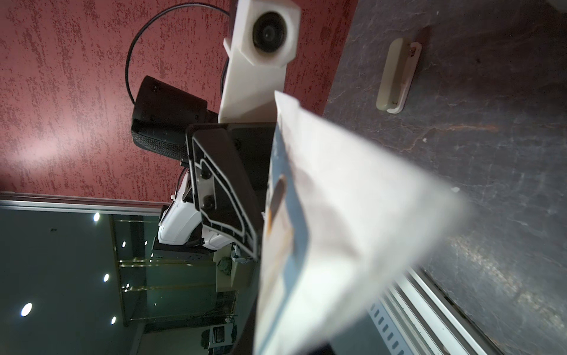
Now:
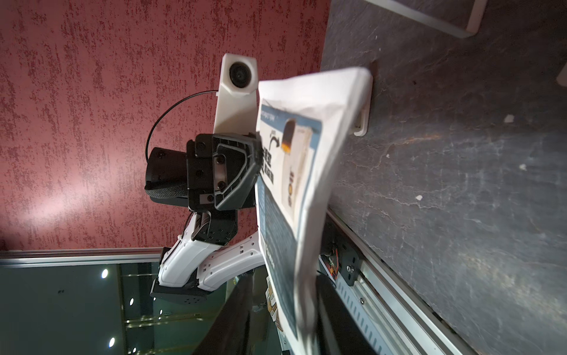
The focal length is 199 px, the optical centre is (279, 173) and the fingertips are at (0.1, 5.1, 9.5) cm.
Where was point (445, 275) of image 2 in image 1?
[470, 268]
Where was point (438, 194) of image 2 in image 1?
[481, 189]
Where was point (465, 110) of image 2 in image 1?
[540, 102]
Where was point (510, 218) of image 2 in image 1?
[564, 227]
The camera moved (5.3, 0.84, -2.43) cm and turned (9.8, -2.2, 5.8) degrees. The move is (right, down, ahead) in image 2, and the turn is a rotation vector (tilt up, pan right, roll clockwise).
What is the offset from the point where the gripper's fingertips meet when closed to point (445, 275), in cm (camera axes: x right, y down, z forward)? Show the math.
In image 1: (470, 268)
Lens distortion: small
Corrected for the turn = (470, 268) rotated by (-9.8, 2.2, -5.8) degrees = (517, 295)
Shift in x = 517 - 445 = 72 px
Pixels from centre = 517 - 279 = 238 px
Depth = (focal length * move right - pixels from centre * move ahead) / shift = (199 * 5.3 - 238 * (-2.43)) / 72 = (1054.7 - (-578.34)) / 72 = 1633.04 / 72 = 22.7 cm
Right of the camera: about 19.0 cm
Down from the camera: about 10.8 cm
Offset = (right, down, depth) - fingertips = (19.0, 10.8, 22.7) - (0.1, 5.1, 9.5) = (18.9, 5.7, 13.2) cm
If I closed now, would that point be between the fingertips? no
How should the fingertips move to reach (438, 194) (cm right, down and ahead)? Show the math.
In image 1: (481, 189)
Lens distortion: small
Corrected for the turn = (481, 189) rotated by (-9.8, 2.2, -5.8) degrees = (504, 203)
Shift in x = 504 - 438 = 66 px
Pixels from centre = 504 - 279 = 225 px
Depth = (focal length * move right - pixels from centre * move ahead) / shift = (199 * 5.3 - 225 * (-2.43)) / 66 = (1054.7 - (-546.75)) / 66 = 1601.45 / 66 = 24.3 cm
Right of the camera: about 19.5 cm
Down from the camera: about 2.4 cm
Offset = (right, down, depth) - fingertips = (19.5, 2.4, 24.3) - (0.1, 5.1, 9.5) = (19.4, -2.7, 14.8) cm
If I closed now, would that point be between the fingertips? no
